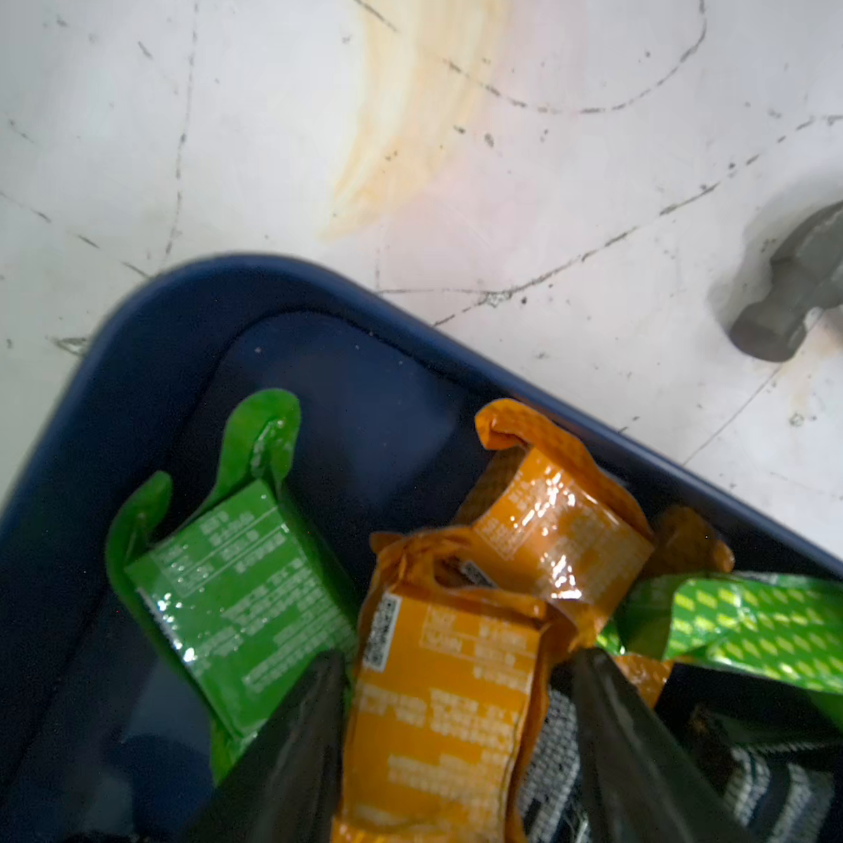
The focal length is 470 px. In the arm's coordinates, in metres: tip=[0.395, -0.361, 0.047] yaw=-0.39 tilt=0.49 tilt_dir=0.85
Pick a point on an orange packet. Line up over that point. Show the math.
Orange packet: pixel (435, 714)
Going straight down, the gripper lands at: (459, 677)
Offset right in the image ≈ -0.007 m
Offset up in the image ≈ 0.000 m
Image right, in the arm's axes = (cos(yaw), sin(yaw)) = (cos(-0.39), sin(-0.39)) = (0.925, -0.380)
Image up, in the arm's axes = (-sin(yaw), cos(yaw)) = (0.380, 0.925)
Move = offset right × image right + offset up × image up = -0.007 × (0.925, -0.380) + 0.000 × (0.380, 0.925) = (-0.006, 0.003) m
Goal = tip + move = (0.395, -0.361) + (-0.006, 0.003) = (0.389, -0.358) m
Distance to move = √((-0.006)² + 0.003²) = 0.007 m
Lined up before the move (within 0.02 m)? 0.007 < 0.02, so yes
